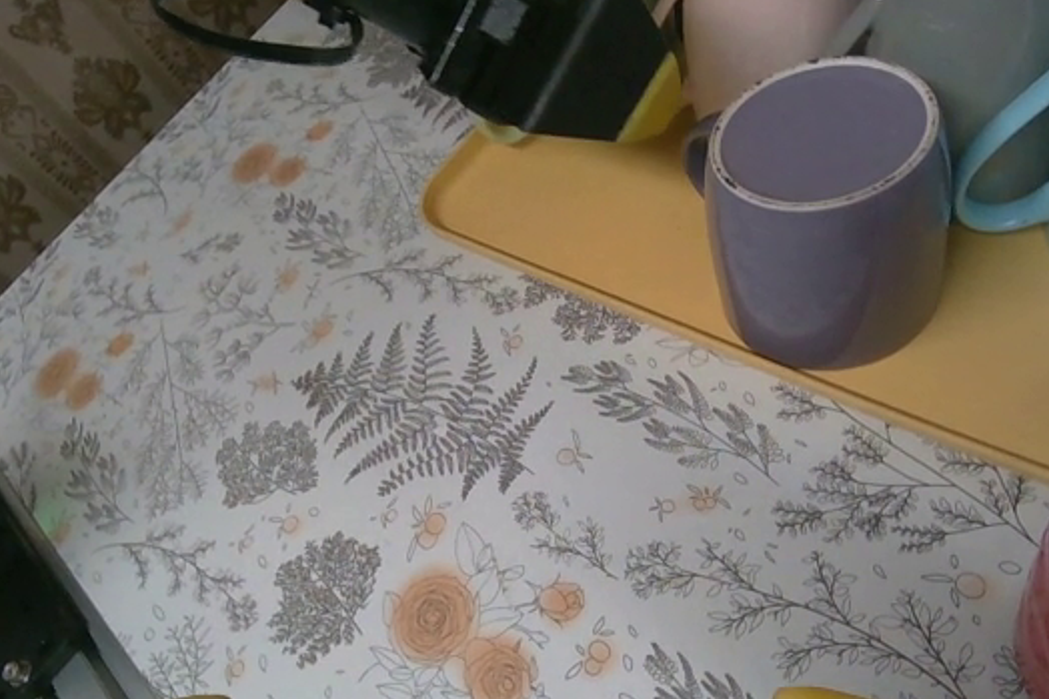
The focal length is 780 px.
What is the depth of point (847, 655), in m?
0.27
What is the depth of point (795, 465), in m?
0.30
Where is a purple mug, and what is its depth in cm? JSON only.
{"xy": [827, 211], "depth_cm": 25.1}
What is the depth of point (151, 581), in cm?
40.8
